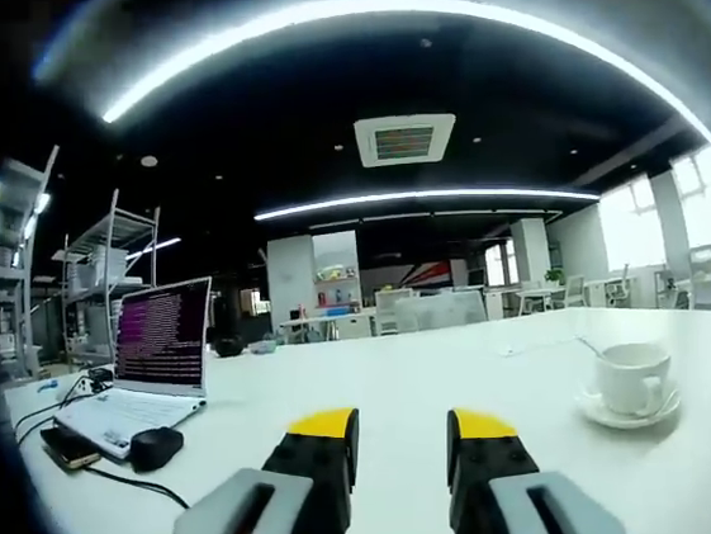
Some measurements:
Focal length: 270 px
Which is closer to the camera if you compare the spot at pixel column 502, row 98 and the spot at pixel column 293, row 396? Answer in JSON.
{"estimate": "spot at pixel column 293, row 396"}
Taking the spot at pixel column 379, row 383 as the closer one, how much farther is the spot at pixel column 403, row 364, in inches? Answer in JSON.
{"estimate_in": 4.6}
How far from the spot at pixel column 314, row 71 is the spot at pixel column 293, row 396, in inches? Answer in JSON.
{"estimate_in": 84.4}
